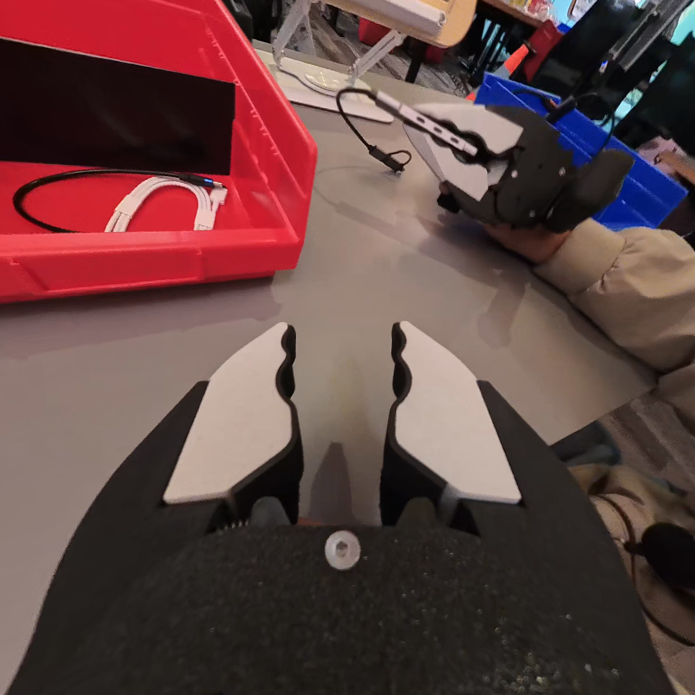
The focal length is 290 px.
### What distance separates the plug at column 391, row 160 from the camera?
Approximately 38 centimetres

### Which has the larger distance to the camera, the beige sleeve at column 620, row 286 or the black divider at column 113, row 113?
The beige sleeve

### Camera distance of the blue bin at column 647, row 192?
Approximately 45 centimetres

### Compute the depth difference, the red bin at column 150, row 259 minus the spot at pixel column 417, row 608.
Approximately 12 centimetres

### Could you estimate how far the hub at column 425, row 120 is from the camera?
Approximately 27 centimetres

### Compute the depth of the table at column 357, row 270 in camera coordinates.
Approximately 27 centimetres

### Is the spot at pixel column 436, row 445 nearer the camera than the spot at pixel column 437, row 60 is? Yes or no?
Yes

